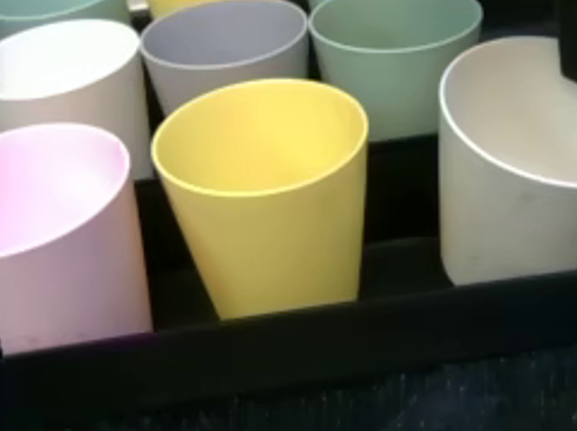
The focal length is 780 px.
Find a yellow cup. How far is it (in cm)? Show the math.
Position in the image: (262, 142)
Edges: (252, 83), (285, 308)
Span in pixels = √((285 - 252)² + (308 - 83)²) = 227 px
True span ≈ 8.7 cm
Depth = focal length · true span / span in pixels = 780 · 8.7 / 227 = 29.9 cm
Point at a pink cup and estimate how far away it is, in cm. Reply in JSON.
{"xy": [17, 214], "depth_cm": 29.0}
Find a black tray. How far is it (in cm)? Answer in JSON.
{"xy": [422, 322], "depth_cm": 27.8}
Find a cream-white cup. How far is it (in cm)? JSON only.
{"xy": [70, 51], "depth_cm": 37.8}
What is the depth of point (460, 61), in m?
0.29
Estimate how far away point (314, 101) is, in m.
0.29
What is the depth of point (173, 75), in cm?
33.9
